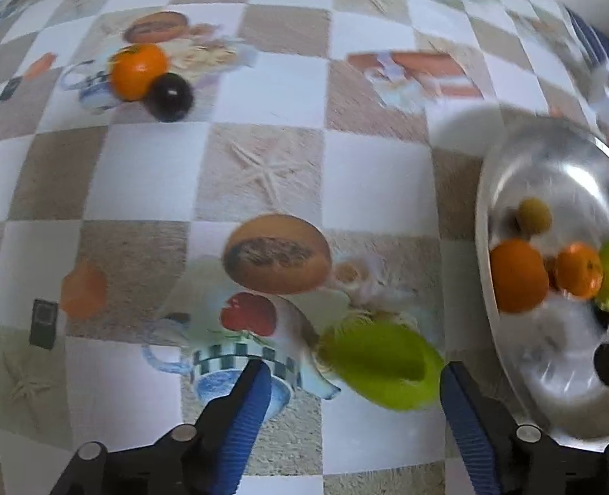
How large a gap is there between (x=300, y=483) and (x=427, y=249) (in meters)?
0.139

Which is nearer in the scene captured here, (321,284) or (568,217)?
(321,284)

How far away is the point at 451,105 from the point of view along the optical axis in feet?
0.684

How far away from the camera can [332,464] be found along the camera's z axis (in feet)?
0.460

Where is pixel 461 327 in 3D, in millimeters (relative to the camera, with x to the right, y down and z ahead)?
(84, 42, 167)

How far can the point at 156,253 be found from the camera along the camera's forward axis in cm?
16.0

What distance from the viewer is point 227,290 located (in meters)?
0.159

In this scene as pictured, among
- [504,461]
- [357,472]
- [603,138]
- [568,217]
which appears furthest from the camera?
[603,138]

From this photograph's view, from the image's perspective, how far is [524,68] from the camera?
0.789 feet

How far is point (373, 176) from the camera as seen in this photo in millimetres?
185

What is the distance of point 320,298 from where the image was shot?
163 mm

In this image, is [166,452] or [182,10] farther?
[182,10]

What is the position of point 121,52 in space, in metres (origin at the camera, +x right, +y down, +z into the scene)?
(-0.112, -0.116, 0.157)

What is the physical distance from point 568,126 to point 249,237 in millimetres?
233

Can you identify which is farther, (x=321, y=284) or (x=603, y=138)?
(x=603, y=138)

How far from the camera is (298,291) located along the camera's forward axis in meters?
0.163

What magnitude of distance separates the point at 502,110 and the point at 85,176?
0.288 meters

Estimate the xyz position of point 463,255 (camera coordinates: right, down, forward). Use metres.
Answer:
(0.089, 0.003, 0.178)

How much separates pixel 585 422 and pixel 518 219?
0.145m

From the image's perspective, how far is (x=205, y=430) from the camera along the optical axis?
0.076 metres

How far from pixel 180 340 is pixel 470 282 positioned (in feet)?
0.510

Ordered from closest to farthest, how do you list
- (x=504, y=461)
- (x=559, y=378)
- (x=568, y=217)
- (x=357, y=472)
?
(x=504, y=461), (x=357, y=472), (x=559, y=378), (x=568, y=217)

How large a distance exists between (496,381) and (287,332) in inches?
4.75
